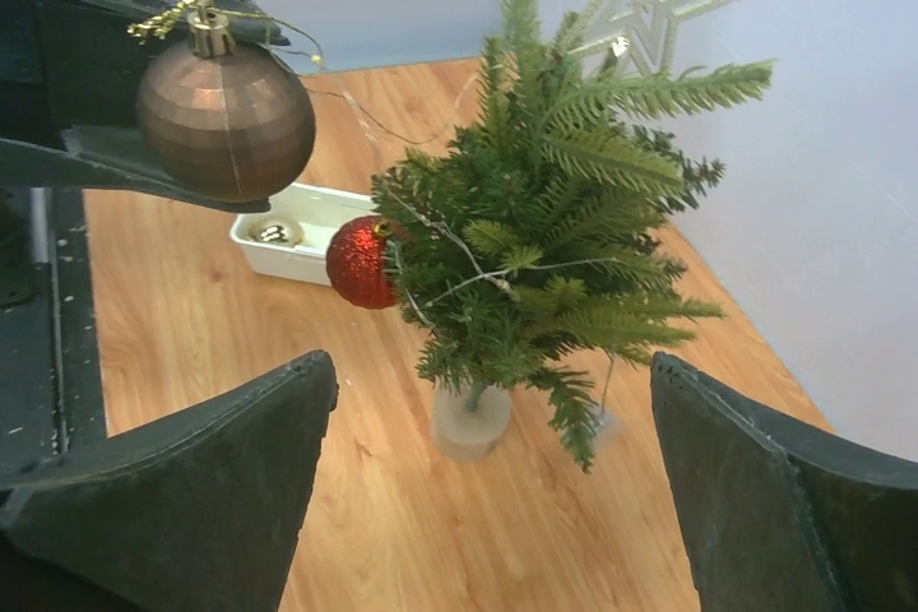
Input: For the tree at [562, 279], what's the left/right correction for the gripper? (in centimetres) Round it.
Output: Right: 3 centimetres.
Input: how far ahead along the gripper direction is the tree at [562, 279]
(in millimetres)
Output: Roughly 103 millimetres.
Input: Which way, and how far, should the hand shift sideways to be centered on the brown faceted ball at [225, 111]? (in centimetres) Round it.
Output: Left: 7 centimetres.
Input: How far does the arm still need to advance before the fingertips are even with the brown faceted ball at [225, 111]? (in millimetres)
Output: Roughly 50 millimetres.
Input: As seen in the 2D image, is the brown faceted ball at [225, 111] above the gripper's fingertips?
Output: Yes.
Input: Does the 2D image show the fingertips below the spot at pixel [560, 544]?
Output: No.
